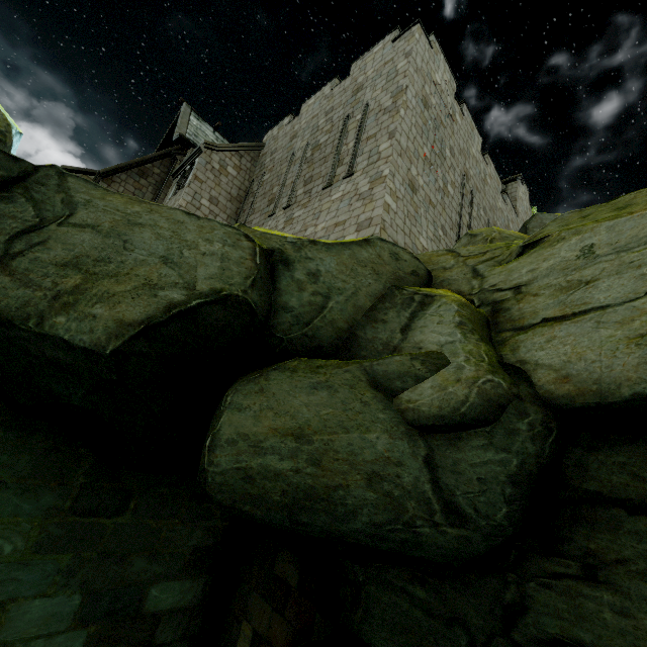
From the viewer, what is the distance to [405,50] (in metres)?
11.6

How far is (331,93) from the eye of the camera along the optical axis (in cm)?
1459

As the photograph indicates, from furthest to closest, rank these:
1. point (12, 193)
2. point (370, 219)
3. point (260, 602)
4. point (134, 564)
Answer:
1. point (370, 219)
2. point (260, 602)
3. point (134, 564)
4. point (12, 193)

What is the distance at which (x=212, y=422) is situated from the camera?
3.65 meters

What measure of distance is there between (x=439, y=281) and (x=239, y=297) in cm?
308

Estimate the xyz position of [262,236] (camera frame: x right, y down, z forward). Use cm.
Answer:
(-79, -113, 417)

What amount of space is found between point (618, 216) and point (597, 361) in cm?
178

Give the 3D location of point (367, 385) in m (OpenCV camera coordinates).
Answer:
(0.50, 0.71, 3.69)

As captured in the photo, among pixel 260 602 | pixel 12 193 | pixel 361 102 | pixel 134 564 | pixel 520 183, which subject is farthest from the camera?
pixel 520 183

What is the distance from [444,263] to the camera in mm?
5234

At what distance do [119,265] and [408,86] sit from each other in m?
11.5

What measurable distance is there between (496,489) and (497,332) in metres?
1.78

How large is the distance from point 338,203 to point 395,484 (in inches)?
343

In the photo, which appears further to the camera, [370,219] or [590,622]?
[370,219]

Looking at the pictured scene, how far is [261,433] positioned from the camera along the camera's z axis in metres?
3.23

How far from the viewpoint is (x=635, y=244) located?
3.10 metres

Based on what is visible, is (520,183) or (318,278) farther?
(520,183)

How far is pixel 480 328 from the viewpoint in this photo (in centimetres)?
386

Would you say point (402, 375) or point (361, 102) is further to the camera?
point (361, 102)

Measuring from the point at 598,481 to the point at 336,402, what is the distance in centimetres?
251

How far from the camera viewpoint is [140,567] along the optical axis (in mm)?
5004

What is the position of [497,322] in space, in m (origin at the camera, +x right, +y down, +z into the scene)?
(2.18, -0.01, 4.04)

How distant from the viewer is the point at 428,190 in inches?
440
